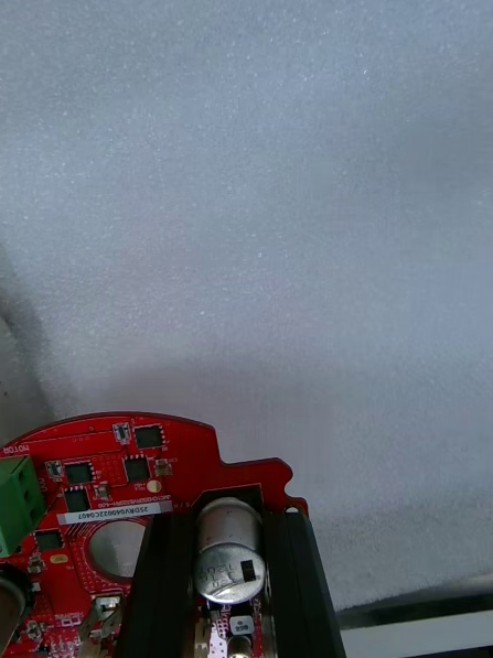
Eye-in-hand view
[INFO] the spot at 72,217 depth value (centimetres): 11.3
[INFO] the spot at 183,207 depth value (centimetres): 11.3
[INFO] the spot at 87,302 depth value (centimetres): 12.3
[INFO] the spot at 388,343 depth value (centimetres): 13.4
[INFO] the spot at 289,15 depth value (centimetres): 9.6
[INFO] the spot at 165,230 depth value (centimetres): 11.6
